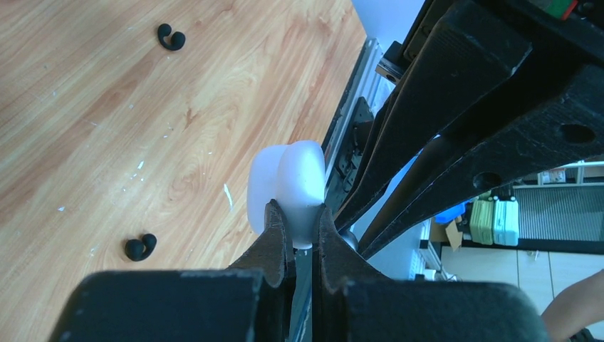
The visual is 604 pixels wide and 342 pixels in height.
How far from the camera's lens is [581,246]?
3293 mm

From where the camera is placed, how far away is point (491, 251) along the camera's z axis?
3.759m

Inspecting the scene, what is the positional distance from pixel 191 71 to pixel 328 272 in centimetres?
32.2

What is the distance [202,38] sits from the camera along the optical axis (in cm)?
35.0

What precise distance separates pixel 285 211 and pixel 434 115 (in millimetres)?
73

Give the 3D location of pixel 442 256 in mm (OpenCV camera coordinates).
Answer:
(1770, 1085, 4019)

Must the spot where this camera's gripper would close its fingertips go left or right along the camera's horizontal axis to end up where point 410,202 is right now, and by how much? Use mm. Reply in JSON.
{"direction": "right", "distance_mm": 44}

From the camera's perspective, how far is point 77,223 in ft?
0.791

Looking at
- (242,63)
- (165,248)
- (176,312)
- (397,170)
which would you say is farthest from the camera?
(242,63)

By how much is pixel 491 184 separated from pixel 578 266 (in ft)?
14.251

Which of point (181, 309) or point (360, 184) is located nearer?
point (181, 309)

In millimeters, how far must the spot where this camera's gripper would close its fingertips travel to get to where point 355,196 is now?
26

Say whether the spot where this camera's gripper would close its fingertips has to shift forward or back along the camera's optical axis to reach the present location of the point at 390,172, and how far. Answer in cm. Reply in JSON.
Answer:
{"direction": "back", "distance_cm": 2.6}

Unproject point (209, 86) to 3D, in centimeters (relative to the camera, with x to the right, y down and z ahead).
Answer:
(-11.2, -10.1, 35.3)

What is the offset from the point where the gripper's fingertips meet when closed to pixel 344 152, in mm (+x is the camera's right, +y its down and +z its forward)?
(71, -59, 434)

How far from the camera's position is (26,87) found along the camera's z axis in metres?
0.223

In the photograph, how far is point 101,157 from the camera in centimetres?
25.8

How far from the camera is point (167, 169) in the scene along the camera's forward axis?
0.305 meters

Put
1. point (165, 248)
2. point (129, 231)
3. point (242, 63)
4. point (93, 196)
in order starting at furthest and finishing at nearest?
point (242, 63) > point (165, 248) > point (129, 231) > point (93, 196)

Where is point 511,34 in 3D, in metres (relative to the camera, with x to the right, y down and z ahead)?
(0.049, -0.034, 0.073)

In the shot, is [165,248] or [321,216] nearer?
[321,216]

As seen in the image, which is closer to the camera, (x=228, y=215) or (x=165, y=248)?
(x=165, y=248)

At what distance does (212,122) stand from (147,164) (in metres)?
0.091

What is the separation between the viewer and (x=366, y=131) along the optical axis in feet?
1.981

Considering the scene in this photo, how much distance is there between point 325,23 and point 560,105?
0.566 meters

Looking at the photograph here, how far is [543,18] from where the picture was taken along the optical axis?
0.072 m

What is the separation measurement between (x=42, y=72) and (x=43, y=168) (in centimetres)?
7.3
